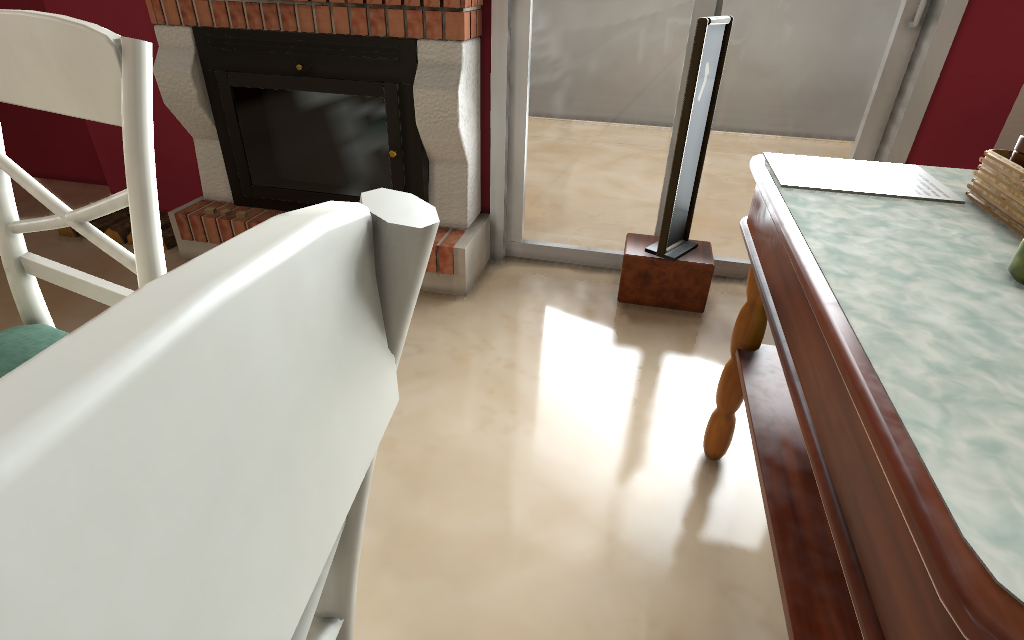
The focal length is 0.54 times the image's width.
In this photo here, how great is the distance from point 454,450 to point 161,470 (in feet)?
4.544

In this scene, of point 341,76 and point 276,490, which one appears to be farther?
point 341,76

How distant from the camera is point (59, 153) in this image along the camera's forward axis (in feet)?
10.053

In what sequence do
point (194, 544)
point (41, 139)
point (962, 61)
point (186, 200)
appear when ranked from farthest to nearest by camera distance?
point (41, 139) > point (186, 200) > point (962, 61) > point (194, 544)

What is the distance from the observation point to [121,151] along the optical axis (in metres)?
2.607

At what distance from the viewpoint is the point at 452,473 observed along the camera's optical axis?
1404 mm

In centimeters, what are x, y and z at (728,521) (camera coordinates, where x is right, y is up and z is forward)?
(49.6, -46.1, 130.2)

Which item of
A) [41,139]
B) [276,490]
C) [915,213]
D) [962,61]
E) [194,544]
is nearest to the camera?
[194,544]

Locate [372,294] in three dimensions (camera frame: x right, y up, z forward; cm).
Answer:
(-6.0, 1.1, 24.5)

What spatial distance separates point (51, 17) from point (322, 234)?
2.802 ft

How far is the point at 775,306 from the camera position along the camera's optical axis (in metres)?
0.874

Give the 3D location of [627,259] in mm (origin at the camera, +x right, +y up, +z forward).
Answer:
(417, 218, 2053)

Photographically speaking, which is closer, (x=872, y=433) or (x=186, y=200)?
(x=872, y=433)

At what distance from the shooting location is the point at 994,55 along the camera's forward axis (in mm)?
1721

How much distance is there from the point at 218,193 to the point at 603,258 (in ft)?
5.337

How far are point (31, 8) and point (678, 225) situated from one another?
3132mm

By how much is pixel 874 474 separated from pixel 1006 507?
0.356ft

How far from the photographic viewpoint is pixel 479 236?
2.229 meters

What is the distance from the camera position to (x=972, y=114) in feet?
5.933

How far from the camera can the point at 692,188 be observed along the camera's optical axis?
79.73 inches

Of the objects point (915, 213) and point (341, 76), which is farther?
point (341, 76)

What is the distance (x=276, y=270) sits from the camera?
0.535ft

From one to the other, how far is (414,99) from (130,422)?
6.443 feet
